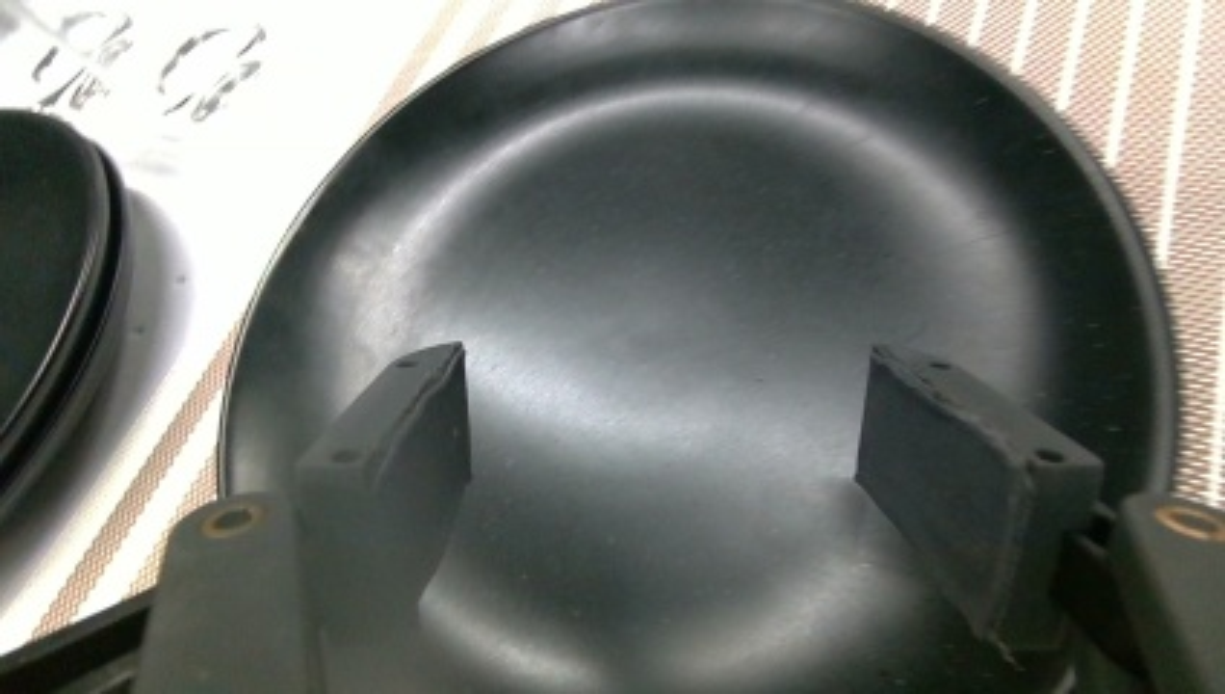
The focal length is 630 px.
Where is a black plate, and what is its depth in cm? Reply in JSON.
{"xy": [717, 192], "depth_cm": 17.3}
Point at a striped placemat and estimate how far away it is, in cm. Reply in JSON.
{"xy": [1119, 59], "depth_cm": 16.7}
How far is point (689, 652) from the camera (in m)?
0.12
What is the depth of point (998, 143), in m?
0.14
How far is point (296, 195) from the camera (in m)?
0.23
